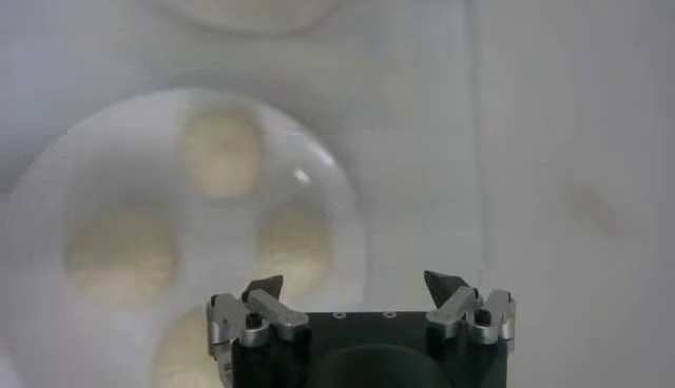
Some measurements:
[request] distance from camera to pixel (65, 225)? Round it. Tell me briefly.
[reply] 0.28 m, roughly.
[request] Report the point-to-point distance between the baozi seen at (223, 153) and the plate seen at (342, 200). Round it. Tell me briefly.
[reply] About 0.13 m apart.
[request] Is pixel (650, 92) nearer the camera than the baozi seen at (223, 153), or is it the reverse? Answer in a sentence.
[reply] Pretty sure it's the baozi seen at (223, 153).
[request] How far does pixel (256, 117) lie from the point of view of this shot? Round it. Answer in a sentence.
[reply] That's 0.35 m.
[request] How far is pixel (65, 225) located from pixel (256, 117)? Round it. Tell me briefly.
[reply] About 0.19 m, straight-line.
